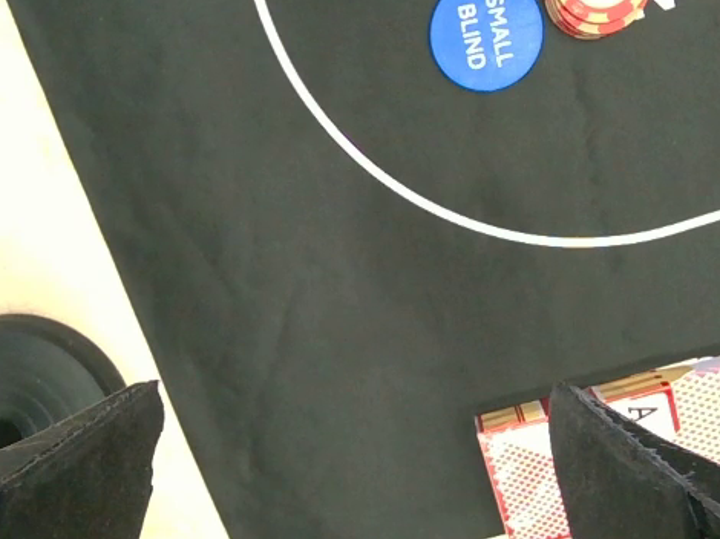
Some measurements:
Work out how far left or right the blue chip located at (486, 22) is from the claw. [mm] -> 50 to the right
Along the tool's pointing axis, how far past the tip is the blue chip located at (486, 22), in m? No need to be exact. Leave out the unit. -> 0.19
